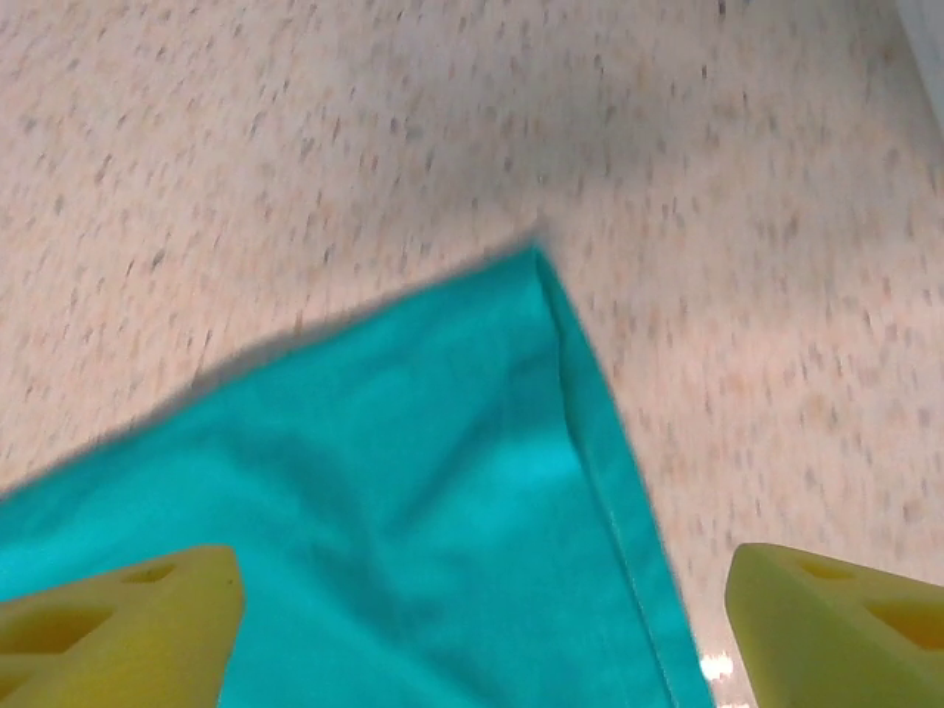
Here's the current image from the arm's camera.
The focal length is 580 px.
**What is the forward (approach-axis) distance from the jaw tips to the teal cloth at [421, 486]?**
3.0 in

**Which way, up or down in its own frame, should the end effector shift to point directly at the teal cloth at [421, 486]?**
down

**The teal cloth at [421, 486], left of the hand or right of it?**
left

